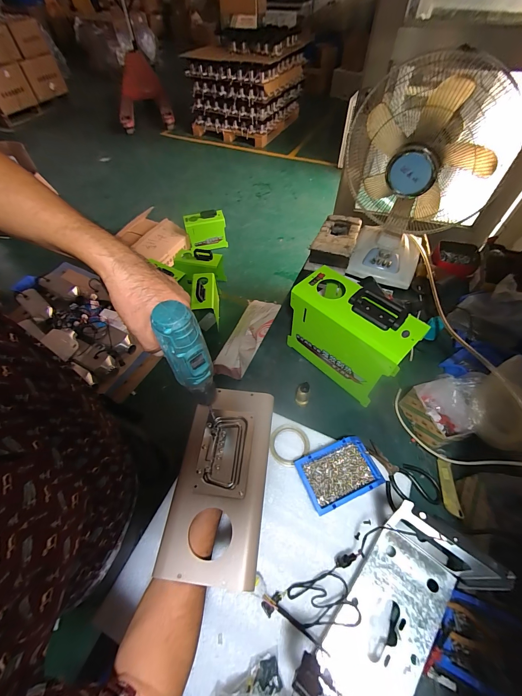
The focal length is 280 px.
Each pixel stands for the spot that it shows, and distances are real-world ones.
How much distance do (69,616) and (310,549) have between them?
0.472m

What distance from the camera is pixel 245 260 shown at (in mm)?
2167

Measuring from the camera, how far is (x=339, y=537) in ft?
1.975

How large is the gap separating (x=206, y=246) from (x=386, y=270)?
1.530 metres

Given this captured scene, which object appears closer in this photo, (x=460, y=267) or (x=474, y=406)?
(x=474, y=406)

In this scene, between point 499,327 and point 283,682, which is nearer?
point 283,682

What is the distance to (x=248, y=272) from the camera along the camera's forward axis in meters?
2.122

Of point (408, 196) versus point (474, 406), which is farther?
point (408, 196)

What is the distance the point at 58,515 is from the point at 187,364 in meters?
0.179

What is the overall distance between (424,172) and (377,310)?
41.1 centimetres

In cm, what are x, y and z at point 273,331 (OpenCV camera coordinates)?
(4.0, -5.4, 91.4)

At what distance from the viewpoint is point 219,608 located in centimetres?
54.5

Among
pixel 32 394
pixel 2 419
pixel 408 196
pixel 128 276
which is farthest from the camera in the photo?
pixel 408 196

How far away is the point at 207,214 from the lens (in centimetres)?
210.6

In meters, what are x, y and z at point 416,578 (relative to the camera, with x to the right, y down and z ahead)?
(0.288, 0.426, 0.519)

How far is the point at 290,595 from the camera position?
0.549 metres

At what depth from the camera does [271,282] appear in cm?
206.8

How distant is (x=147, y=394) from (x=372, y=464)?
1296 mm

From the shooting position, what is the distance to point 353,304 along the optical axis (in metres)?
0.659

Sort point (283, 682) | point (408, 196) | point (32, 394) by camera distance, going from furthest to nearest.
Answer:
point (408, 196) > point (283, 682) > point (32, 394)

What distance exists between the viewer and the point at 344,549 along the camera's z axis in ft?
1.935

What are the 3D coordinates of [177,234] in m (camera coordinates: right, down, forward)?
(-0.627, -0.858, 2.117)

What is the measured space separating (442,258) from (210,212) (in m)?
1.623
